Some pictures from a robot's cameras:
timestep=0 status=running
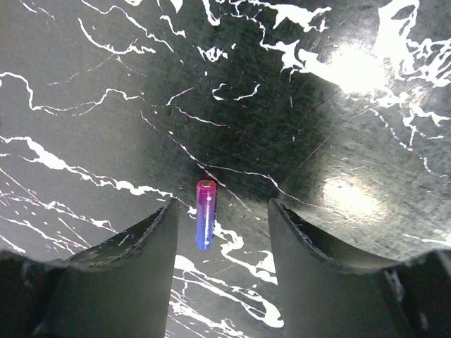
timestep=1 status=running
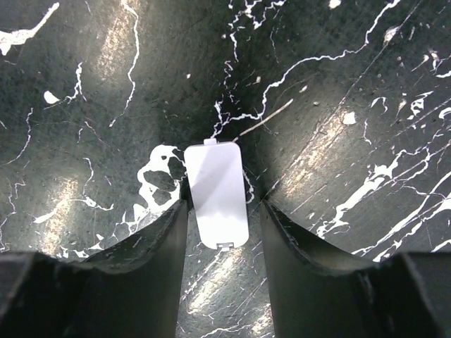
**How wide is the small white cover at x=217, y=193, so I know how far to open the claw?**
2.7 cm

